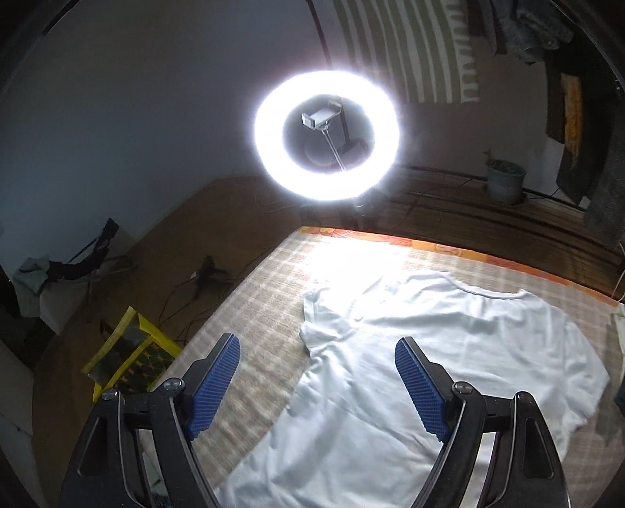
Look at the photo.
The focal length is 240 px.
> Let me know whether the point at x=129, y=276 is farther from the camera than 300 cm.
No.
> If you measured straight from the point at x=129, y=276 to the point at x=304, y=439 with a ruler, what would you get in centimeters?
Approx. 189.0 cm.
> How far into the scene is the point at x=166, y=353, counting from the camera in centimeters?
Approx. 57.8 cm.
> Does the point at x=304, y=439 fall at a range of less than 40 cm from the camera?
Yes.
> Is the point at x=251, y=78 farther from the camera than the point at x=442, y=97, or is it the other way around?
The point at x=251, y=78.
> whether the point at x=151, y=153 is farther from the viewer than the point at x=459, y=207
Yes.
